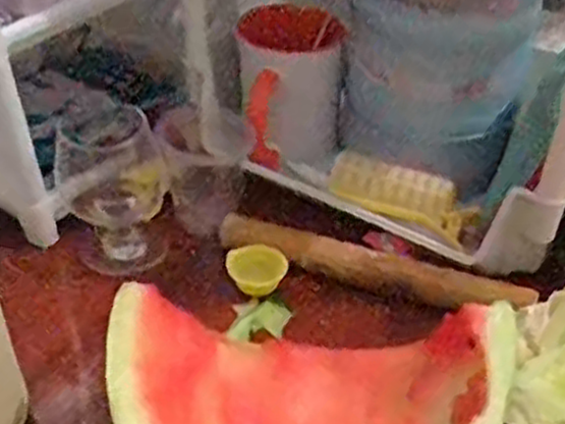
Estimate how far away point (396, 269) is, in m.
0.517
